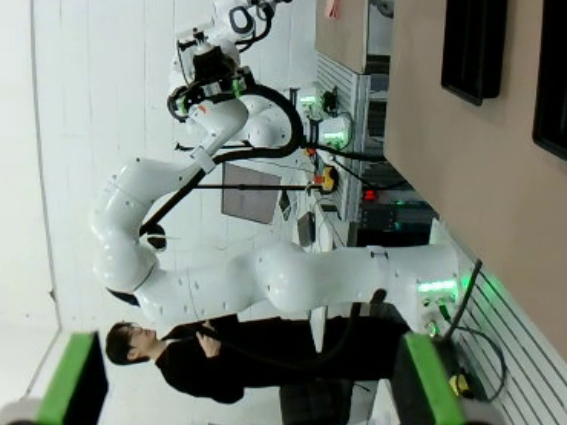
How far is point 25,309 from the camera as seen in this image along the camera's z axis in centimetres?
370.0

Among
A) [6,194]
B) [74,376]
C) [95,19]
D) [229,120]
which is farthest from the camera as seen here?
[6,194]

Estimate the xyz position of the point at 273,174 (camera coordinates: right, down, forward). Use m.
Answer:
(-0.056, -0.217, 3.100)

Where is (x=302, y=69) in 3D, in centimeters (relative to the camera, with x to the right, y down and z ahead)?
(13.3, -93.6, 352.2)

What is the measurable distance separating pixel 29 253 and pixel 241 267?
3050 mm

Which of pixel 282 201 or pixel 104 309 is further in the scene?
pixel 104 309

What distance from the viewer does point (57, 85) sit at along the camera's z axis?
3.278 metres

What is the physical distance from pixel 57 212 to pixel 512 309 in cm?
334.2

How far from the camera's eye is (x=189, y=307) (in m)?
1.046

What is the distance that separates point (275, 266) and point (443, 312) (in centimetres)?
35.2

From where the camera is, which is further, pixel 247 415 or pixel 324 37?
pixel 247 415

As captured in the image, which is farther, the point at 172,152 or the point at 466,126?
the point at 172,152

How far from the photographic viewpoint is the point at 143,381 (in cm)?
344.1

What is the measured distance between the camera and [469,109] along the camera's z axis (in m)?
0.720

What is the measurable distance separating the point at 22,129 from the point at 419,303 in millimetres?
3067

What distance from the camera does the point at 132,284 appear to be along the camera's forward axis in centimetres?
103.9

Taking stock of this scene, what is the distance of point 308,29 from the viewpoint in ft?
11.346

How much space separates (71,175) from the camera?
3.494m

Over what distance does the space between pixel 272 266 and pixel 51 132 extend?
2.875 meters

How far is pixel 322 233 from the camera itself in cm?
243.0

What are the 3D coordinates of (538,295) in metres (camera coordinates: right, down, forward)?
(0.273, 0.089, 0.537)

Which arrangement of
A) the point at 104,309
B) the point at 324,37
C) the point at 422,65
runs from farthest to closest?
the point at 104,309
the point at 324,37
the point at 422,65

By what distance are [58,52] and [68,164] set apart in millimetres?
755
